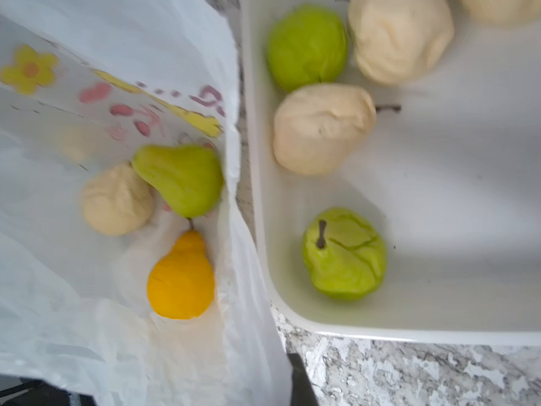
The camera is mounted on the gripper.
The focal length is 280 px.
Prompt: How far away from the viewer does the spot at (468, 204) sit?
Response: 22.7 centimetres

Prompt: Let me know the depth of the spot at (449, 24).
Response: 20.0 centimetres

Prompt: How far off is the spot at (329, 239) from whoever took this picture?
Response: 20.9 centimetres

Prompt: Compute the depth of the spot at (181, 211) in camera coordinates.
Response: 27.8 centimetres

